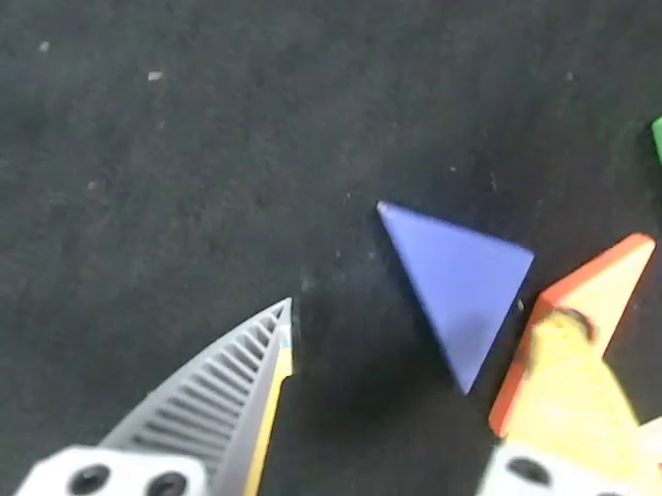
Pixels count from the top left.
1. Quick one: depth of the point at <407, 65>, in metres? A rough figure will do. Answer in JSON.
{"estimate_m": 0.12}
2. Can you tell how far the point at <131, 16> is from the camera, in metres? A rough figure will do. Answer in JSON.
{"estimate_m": 0.11}
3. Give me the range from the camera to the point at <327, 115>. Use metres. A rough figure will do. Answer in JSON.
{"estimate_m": 0.12}
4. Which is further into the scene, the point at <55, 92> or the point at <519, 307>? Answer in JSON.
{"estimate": "point at <519, 307>"}
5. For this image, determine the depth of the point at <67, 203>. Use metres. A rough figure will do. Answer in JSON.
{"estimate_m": 0.12}
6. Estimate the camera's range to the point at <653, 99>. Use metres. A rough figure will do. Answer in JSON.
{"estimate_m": 0.13}
